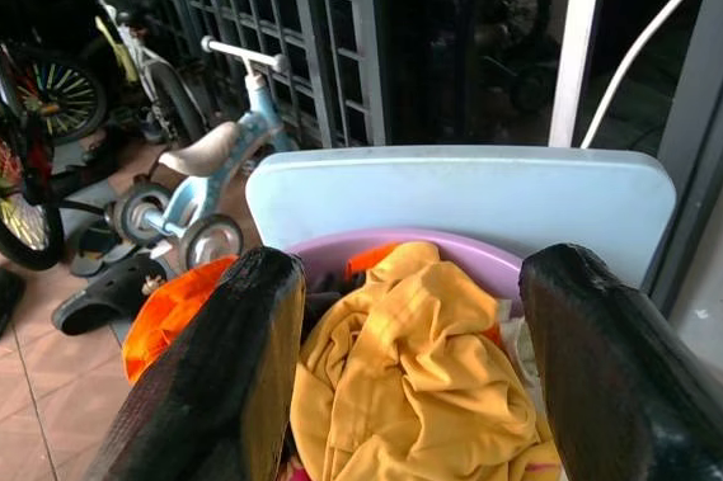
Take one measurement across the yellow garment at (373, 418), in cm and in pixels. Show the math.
Physical span ≈ 13.6 cm
Edge pixels: (298, 448), (510, 365)
Span in the image = √((510 − 298)² + (448 − 365)²) = 228 px
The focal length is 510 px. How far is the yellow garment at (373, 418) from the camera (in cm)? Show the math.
Distance = focal length × physical span / span in the image = 510 × 13.6 / 228 = 30.4 cm
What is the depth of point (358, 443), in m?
0.289
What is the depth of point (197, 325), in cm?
7.0
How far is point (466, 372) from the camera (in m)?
0.307
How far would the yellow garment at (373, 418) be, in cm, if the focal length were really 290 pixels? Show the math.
Distance = focal length × physical span / span in the image = 290 × 13.6 / 228 = 17.3 cm
